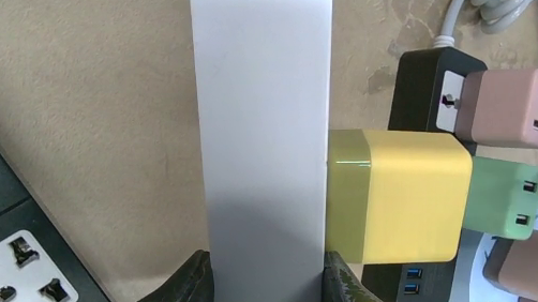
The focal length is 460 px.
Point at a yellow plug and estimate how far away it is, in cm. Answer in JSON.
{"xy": [398, 172], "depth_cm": 13.8}
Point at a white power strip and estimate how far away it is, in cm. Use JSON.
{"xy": [16, 265], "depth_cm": 16.0}
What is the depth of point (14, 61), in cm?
17.8
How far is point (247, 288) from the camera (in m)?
0.12
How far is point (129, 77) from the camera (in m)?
0.20
